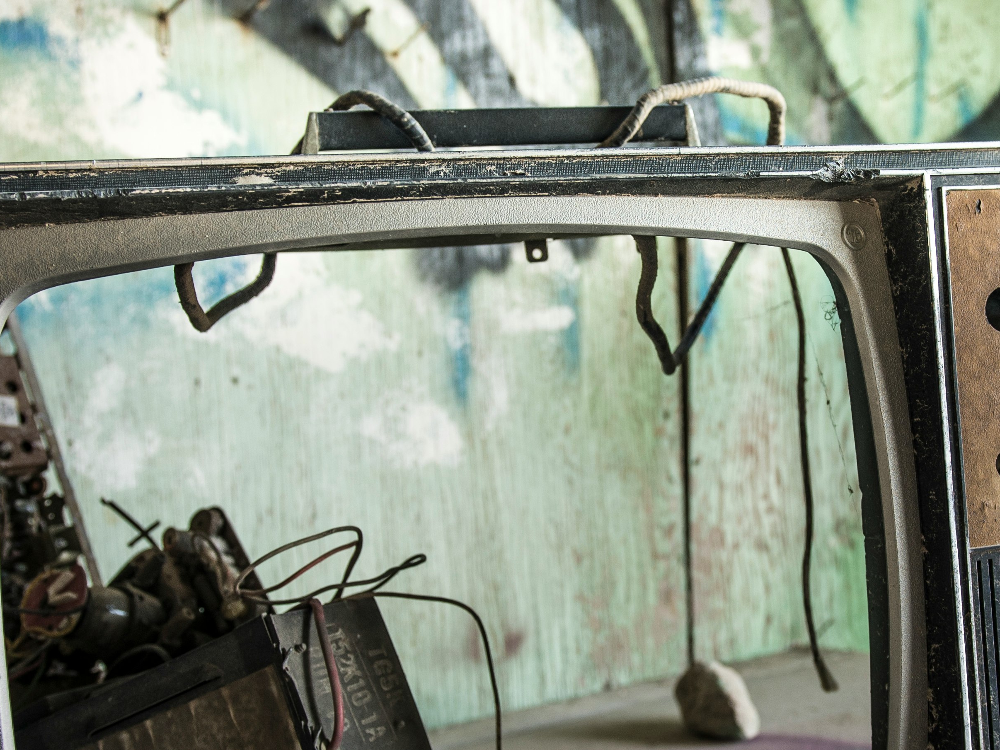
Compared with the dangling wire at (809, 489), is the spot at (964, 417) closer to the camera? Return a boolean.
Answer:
True
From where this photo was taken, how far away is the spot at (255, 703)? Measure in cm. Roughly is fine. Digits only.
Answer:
74
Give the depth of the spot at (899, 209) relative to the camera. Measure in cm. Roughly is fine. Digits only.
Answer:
75
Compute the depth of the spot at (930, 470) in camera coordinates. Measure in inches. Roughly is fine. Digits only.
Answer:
29
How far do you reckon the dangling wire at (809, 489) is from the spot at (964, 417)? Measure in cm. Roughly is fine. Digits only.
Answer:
13
